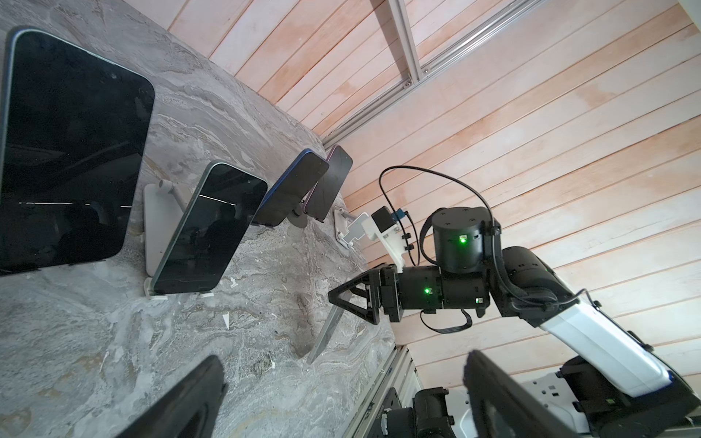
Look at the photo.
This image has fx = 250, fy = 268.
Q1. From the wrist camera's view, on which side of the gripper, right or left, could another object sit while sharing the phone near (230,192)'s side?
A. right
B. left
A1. B. left

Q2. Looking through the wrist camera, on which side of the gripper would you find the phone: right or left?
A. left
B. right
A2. A. left

